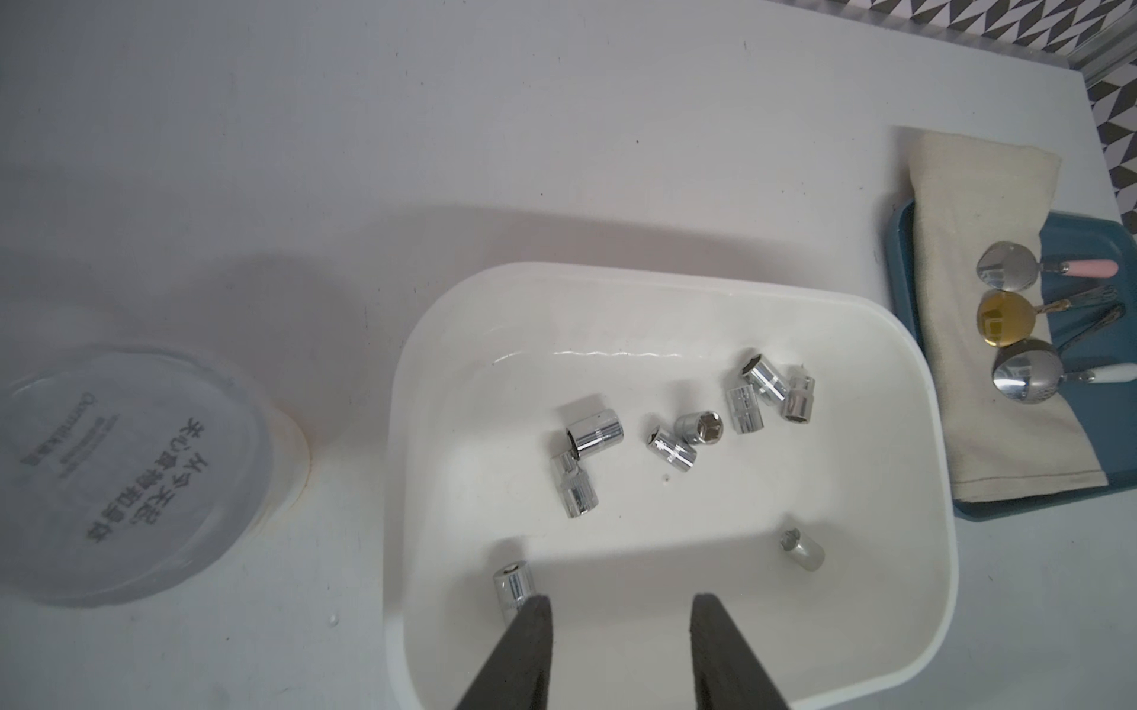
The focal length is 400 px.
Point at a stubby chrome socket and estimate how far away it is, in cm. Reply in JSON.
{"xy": [597, 432], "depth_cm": 20.8}
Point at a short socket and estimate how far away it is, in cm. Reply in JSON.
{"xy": [760, 373], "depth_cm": 23.8}
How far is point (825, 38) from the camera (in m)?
0.33
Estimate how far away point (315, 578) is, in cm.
17.4
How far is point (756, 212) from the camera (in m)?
0.28
